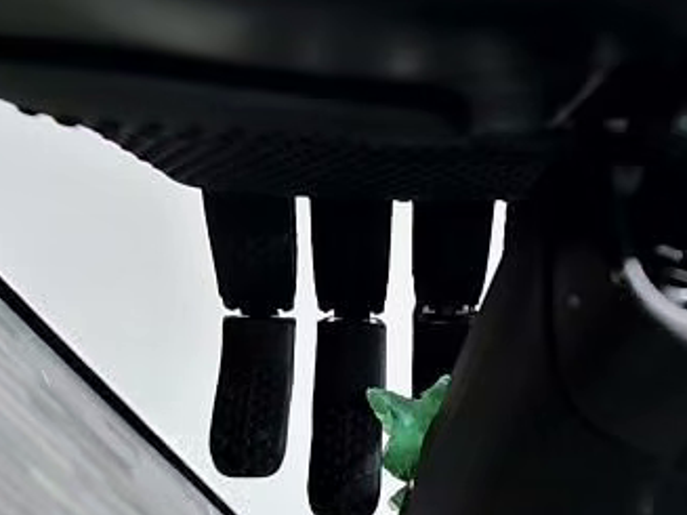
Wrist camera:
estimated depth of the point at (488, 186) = 7 centimeters
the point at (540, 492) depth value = 6 centimeters
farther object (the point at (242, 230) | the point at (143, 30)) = The point at (242, 230)
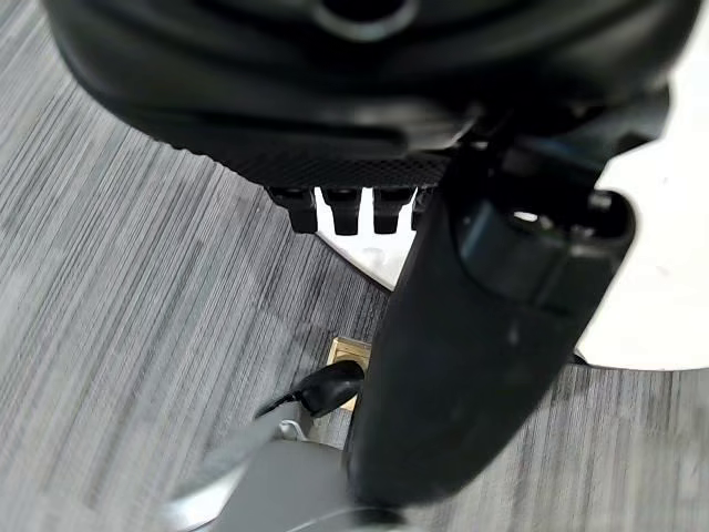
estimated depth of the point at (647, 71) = 5 centimeters
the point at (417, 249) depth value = 7 centimeters
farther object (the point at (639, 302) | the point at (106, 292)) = The point at (106, 292)
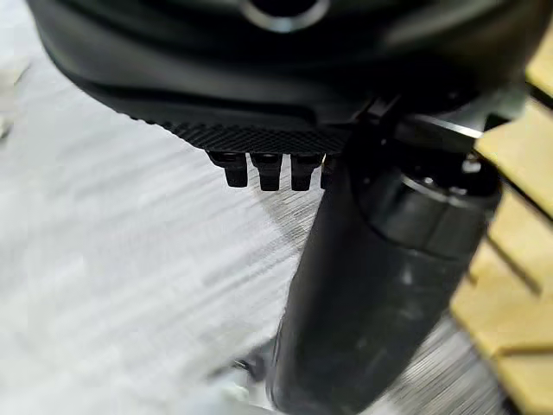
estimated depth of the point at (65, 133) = 90 centimeters
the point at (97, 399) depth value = 53 centimeters
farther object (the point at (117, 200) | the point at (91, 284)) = The point at (117, 200)
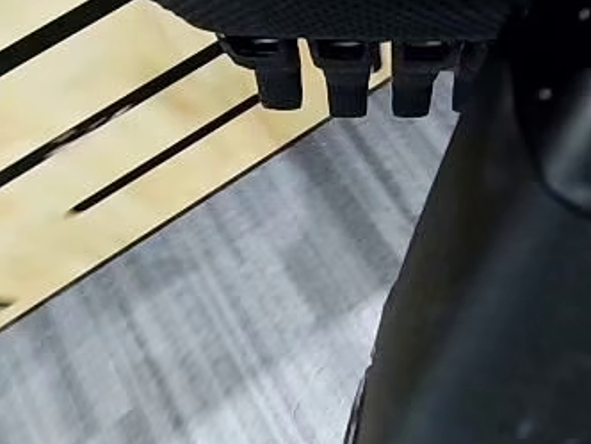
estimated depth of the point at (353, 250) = 70 centimeters
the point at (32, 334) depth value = 79 centimeters
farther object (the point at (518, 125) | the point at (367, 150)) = The point at (367, 150)
